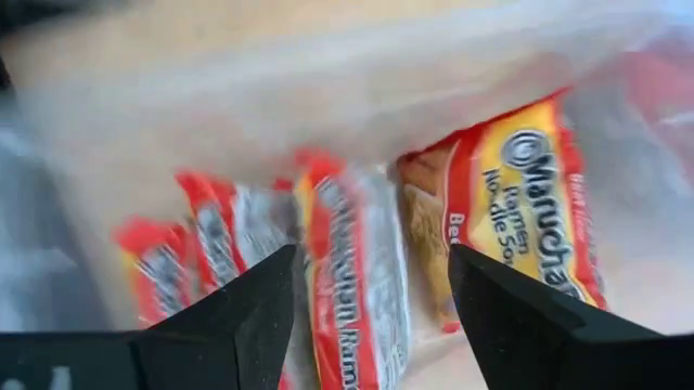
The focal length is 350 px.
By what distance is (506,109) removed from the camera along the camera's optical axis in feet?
0.87

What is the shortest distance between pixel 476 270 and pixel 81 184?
25.6 centimetres

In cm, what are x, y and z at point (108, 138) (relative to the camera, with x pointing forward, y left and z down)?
(23.8, 16.0, -4.1)

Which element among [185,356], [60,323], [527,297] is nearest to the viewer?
[185,356]

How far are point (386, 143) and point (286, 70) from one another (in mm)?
88

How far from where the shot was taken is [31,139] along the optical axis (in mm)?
232

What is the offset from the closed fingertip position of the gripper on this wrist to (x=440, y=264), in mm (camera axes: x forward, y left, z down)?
(105, -48, 22)

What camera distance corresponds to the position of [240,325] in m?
0.06

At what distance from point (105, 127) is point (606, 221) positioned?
14.58 inches

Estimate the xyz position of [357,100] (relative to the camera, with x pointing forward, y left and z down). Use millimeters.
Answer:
(256, -9, -71)

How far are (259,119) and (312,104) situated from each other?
39 millimetres

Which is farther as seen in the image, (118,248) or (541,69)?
(541,69)

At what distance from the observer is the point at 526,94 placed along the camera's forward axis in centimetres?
26.8

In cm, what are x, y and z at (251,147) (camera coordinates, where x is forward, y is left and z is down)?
(24.6, 6.5, -3.5)

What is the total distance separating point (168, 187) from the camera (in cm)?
23.9

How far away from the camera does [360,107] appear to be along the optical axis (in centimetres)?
25.6

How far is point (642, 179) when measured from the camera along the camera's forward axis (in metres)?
0.27

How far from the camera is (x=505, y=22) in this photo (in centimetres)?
27.1

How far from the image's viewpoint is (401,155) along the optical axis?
0.26 metres

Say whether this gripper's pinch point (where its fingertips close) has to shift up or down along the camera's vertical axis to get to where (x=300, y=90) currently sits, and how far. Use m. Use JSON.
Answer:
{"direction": "up", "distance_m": 0.095}

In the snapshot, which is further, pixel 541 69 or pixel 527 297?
pixel 541 69

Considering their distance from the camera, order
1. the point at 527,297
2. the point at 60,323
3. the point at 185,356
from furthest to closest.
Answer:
1. the point at 60,323
2. the point at 527,297
3. the point at 185,356

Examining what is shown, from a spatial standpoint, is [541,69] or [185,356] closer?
[185,356]

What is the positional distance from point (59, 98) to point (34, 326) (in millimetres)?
150

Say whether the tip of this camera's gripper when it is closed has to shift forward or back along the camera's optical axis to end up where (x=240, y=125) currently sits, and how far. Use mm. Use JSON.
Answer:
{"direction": "forward", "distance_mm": 137}

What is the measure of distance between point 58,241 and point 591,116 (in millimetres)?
394

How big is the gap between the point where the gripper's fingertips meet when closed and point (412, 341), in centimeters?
16.6
